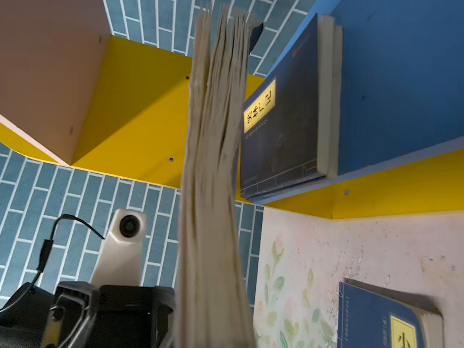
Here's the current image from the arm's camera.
(1) How far are the tips of the gripper jaws from the yellow label near (264,103)?
Solution: 24.8 cm.
(2) Straight-line distance, gripper fingertips to the book near (389,334)?
Solution: 27.6 cm.
